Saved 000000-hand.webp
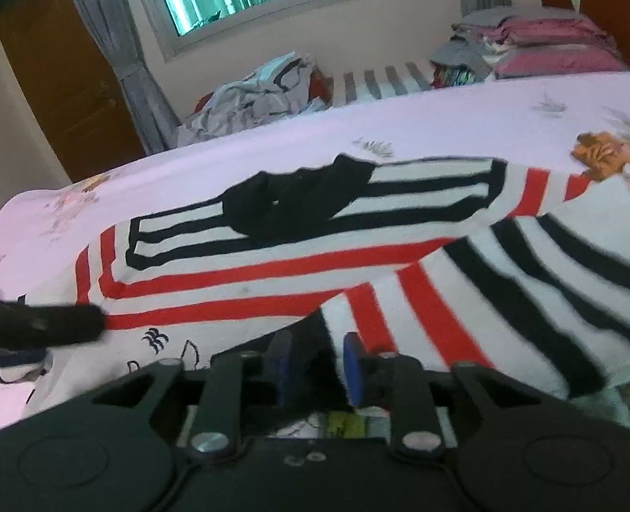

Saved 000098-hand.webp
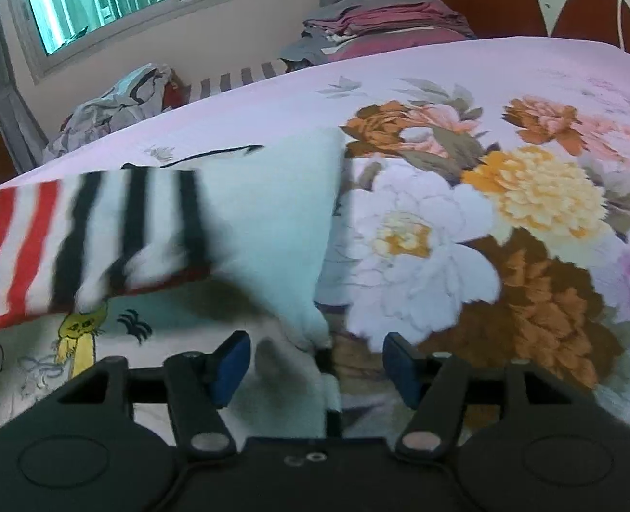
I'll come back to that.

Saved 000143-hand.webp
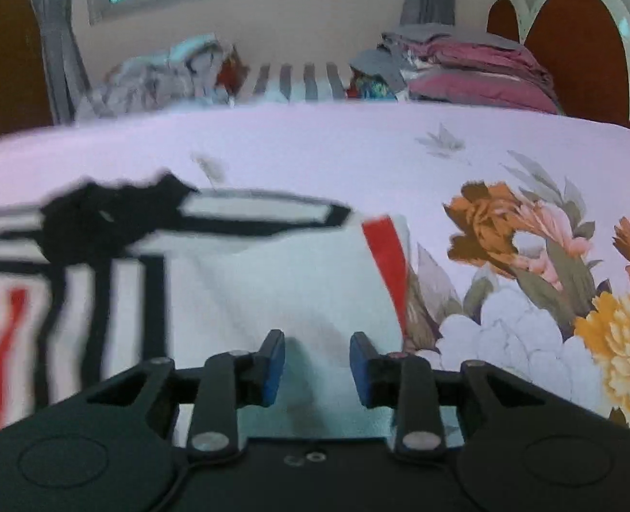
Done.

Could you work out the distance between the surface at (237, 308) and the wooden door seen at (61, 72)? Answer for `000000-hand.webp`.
about 7.6 ft

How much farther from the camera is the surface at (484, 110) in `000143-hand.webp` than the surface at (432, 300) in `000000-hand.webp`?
0.7 ft

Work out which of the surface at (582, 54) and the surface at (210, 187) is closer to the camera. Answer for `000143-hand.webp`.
the surface at (210, 187)

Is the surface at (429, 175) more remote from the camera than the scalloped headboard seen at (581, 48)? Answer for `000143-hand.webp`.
no

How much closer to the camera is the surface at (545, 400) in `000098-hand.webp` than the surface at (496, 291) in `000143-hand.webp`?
0.4 ft

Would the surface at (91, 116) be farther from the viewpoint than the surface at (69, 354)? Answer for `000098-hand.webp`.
yes

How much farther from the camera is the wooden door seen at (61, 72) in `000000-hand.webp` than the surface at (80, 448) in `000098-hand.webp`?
5.1 ft

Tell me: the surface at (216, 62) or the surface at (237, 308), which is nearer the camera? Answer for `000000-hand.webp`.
the surface at (237, 308)

